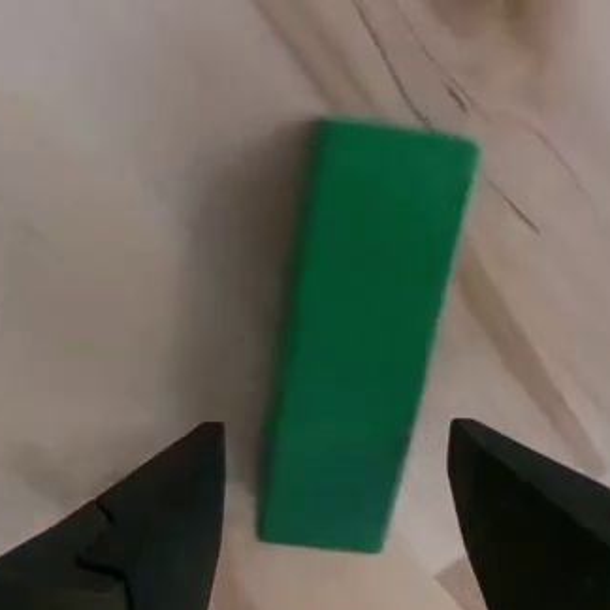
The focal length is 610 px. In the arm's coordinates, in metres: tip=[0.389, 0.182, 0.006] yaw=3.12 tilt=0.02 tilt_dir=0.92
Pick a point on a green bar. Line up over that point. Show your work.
Green bar: pixel (368, 322)
Spot straight below the gripper: (345, 434)
Error right in the image ≈ 0.004 m
Error up in the image ≈ 0.022 m
Image right, in the arm's axes = (cos(yaw), sin(yaw)) = (cos(3.12), sin(3.12)) = (-1.000, 0.022)
Image up, in the arm's axes = (-sin(yaw), cos(yaw)) = (-0.022, -1.000)
Move = error right × image right + error up × image up = 0.004 × (-1.000, 0.022) + 0.022 × (-0.022, -1.000) = (-0.004, -0.022) m
New position = tip + move = (0.389, 0.182) + (-0.004, -0.022) = (0.385, 0.160) m
Distance to move = √((-0.004)² + (-0.022)²) = 0.022 m
Lined up already (within 0.02 m)? 0.022 ≥ 0.02, so no
